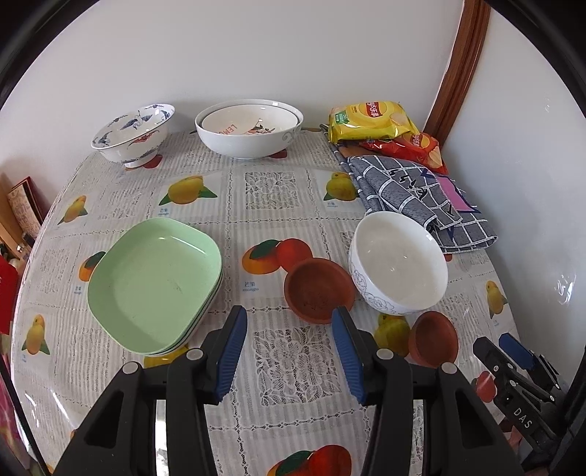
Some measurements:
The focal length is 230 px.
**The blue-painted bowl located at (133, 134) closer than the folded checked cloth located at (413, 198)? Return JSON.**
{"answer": false}

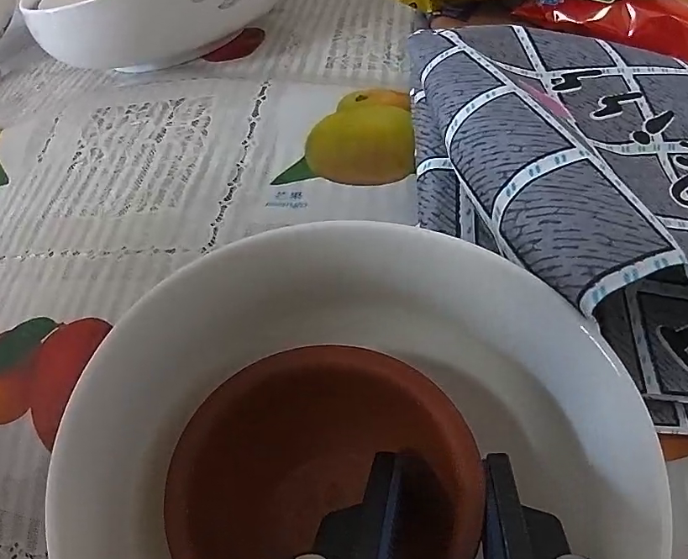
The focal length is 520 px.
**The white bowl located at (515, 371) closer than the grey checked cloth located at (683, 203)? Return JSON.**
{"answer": true}

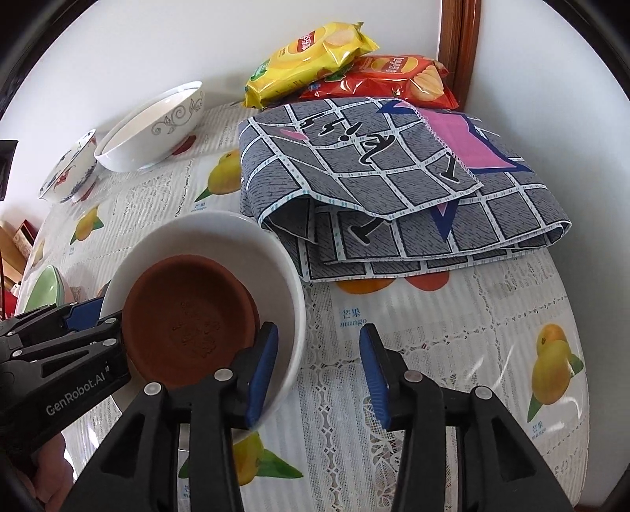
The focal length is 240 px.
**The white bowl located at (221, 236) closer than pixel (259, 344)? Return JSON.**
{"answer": false}

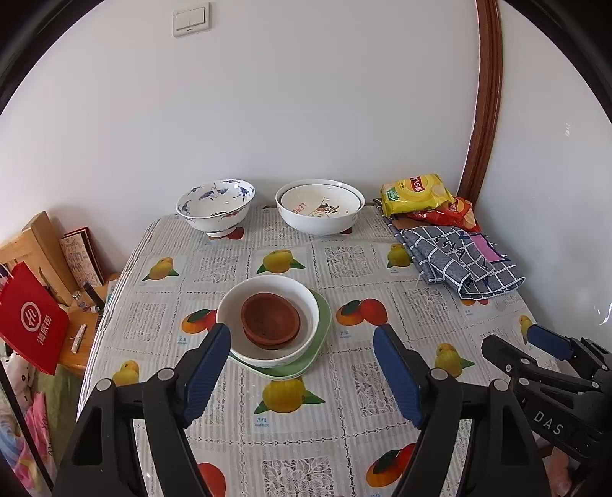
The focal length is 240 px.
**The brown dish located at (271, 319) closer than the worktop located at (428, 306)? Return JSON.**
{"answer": true}

